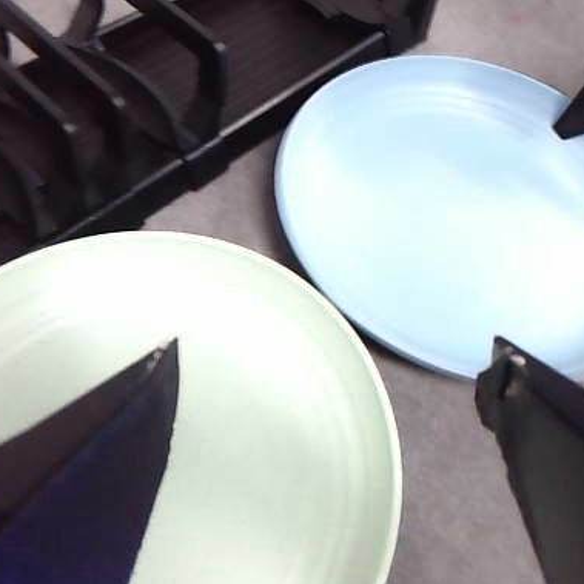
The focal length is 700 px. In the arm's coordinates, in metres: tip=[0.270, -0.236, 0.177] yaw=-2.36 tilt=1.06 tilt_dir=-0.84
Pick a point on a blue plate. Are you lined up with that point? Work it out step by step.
Blue plate: pixel (455, 227)
Where the gripper would land if lowered straight down: (294, 582)
Gap right in the picture ≈ 0.078 m
Gap up in the picture ≈ 0.169 m
Picture right, in the arm's axes = (cos(yaw), sin(yaw)) = (cos(-2.36), sin(-2.36)) = (-0.710, -0.704)
Picture up, in the arm's axes = (-sin(yaw), cos(yaw)) = (0.704, -0.710)
Move = gap right × picture right + gap up × picture up = 0.078 × (-0.710, -0.704) + 0.169 × (0.704, -0.710) = (0.064, -0.175) m
Target = tip + move = (0.270, -0.236) + (0.064, -0.175) = (0.334, -0.411) m
Distance to move = √(0.064² + (-0.175)²) = 0.186 m
Lined up (within 0.02 m)? 0.186 ≥ 0.02, so no
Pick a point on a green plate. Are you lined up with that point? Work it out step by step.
Green plate: pixel (281, 493)
Where the gripper would land if lowered straight down: (294, 582)
Gap right in the picture ≈ -0.006 m
Gap up in the picture ≈ 0.031 m
Picture right, in the arm's axes = (cos(yaw), sin(yaw)) = (cos(-2.36), sin(-2.36)) = (-0.710, -0.704)
Picture up, in the arm's axes = (-sin(yaw), cos(yaw)) = (0.704, -0.710)
Move = gap right × picture right + gap up × picture up = -0.006 × (-0.710, -0.704) + 0.031 × (0.704, -0.710) = (0.026, -0.018) m
Target = tip + move = (0.270, -0.236) + (0.026, -0.018) = (0.296, -0.254) m
Distance to move = √(0.026² + (-0.018)²) = 0.032 m
Lined up (within 0.02 m)? 0.032 ≥ 0.02, so no
